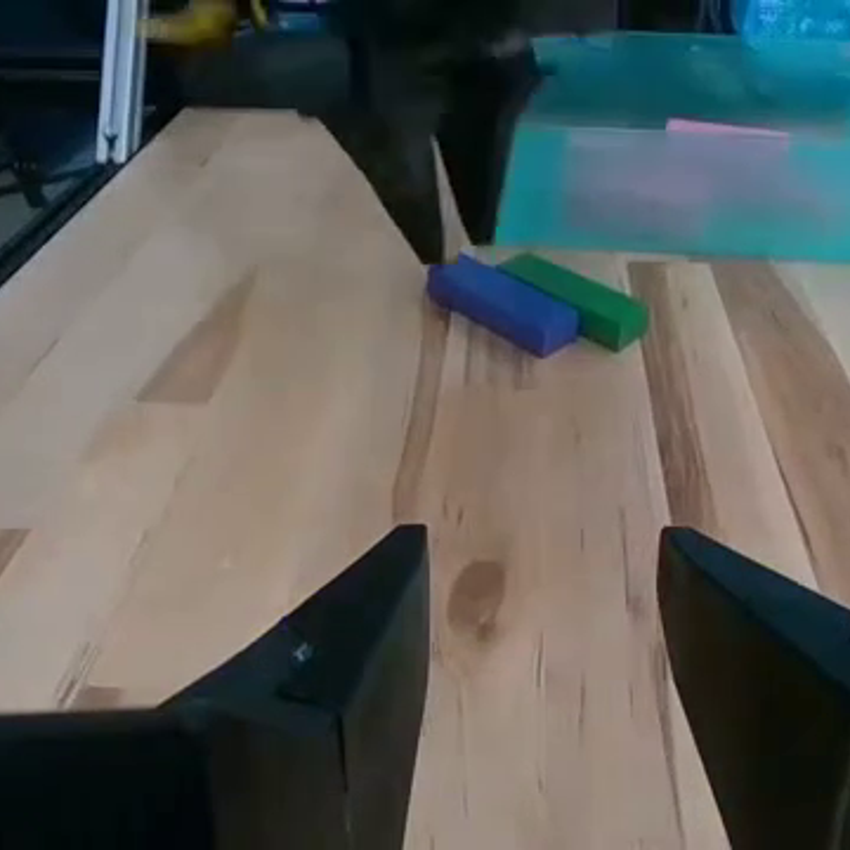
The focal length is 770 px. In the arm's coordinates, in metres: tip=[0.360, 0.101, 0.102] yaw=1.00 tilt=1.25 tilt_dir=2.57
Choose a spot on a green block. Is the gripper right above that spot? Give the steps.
Green block: at (615, 317)
Where the gripper would land: below the image
Error right in the image ≈ 0.044 m
Error up in the image ≈ 0.221 m
Image right, in the arm's axes = (cos(yaw), sin(yaw)) = (cos(1.00), sin(1.00)) = (0.540, 0.841)
Image up, in the arm's axes = (-sin(yaw), cos(yaw)) = (-0.841, 0.540)
Move = error right × image right + error up × image up = 0.044 × (0.540, 0.841) + 0.221 × (-0.841, 0.540) = (-0.162, 0.156) m
Target = tip + move = (0.360, 0.101) + (-0.162, 0.156) = (0.198, 0.257) m
Distance to move = √((-0.162)² + 0.156²) = 0.225 m
Lined up (within 0.02 m)? 0.225 ≥ 0.02, so no
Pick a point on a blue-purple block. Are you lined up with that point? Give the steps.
Blue-purple block: at (473, 291)
Where the gripper would land: below the image
Error right in the image ≈ -0.019 m
Error up in the image ≈ 0.239 m
Image right, in the arm's axes = (cos(yaw), sin(yaw)) = (cos(1.00), sin(1.00)) = (0.540, 0.841)
Image up, in the arm's axes = (-sin(yaw), cos(yaw)) = (-0.841, 0.540)
Move = error right × image right + error up × image up = -0.019 × (0.540, 0.841) + 0.239 × (-0.841, 0.540) = (-0.211, 0.113) m
Target = tip + move = (0.360, 0.101) + (-0.211, 0.113) = (0.149, 0.214) m
Distance to move = √((-0.211)² + 0.113²) = 0.239 m
Lined up (within 0.02 m)? 0.239 ≥ 0.02, so no
